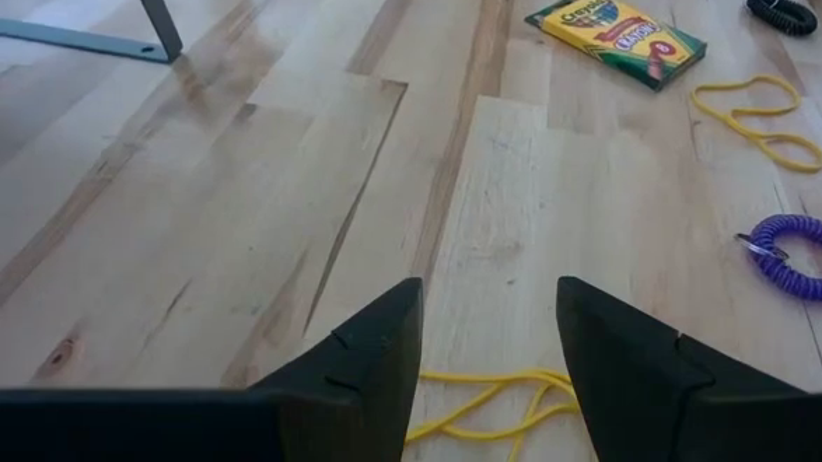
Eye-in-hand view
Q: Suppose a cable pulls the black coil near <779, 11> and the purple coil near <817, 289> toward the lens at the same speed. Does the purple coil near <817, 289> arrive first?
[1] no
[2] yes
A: [2]
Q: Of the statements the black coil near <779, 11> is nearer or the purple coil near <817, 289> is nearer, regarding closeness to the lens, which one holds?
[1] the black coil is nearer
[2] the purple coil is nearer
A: [2]
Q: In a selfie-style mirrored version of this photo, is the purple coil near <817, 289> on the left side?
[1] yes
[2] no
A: [1]
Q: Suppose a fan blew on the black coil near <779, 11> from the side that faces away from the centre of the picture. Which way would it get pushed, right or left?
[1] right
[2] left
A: [2]
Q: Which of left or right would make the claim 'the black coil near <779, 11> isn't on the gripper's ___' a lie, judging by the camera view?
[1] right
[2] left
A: [1]
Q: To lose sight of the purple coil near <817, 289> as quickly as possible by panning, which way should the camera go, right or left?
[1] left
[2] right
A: [1]
